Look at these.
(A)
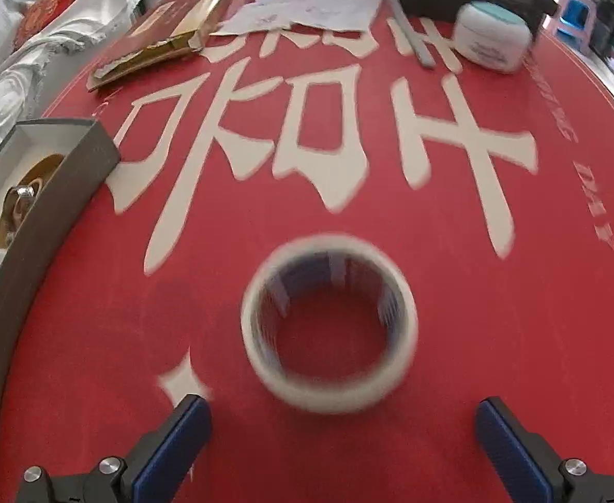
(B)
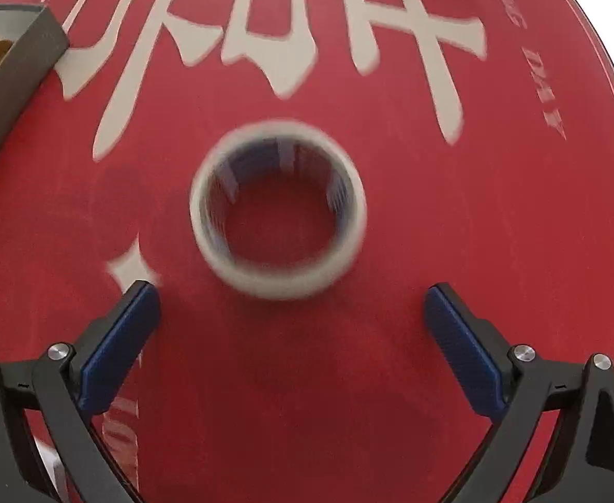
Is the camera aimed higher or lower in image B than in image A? lower
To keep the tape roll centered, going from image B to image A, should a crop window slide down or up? down
